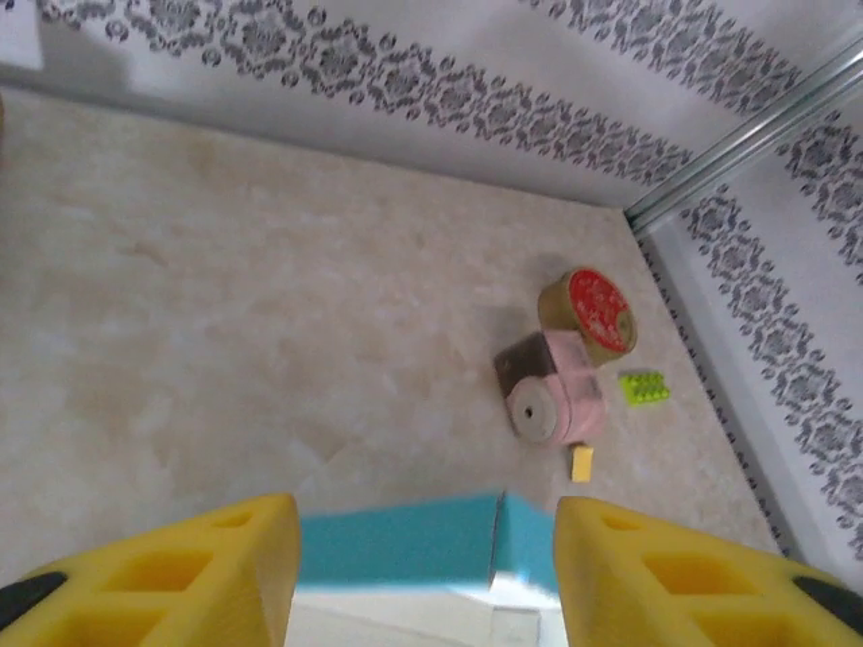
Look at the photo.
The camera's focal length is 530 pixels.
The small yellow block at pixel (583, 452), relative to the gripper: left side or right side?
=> Right
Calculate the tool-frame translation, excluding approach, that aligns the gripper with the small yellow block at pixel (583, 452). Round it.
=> Right: 5 inches and down: 9 inches
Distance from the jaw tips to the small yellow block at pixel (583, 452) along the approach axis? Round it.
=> 12 inches
